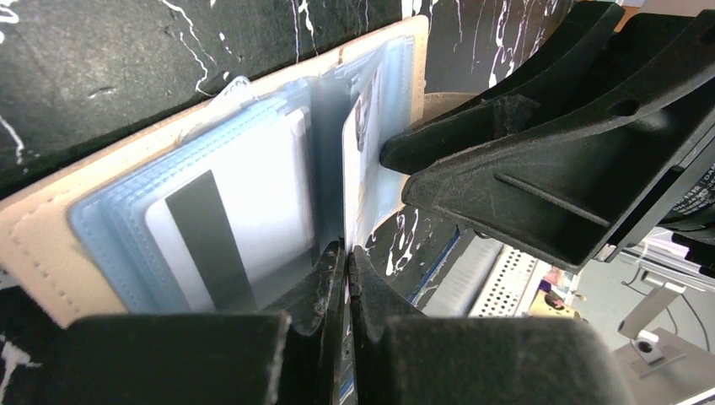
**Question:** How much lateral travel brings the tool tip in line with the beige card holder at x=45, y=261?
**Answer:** 0.056 m to the left

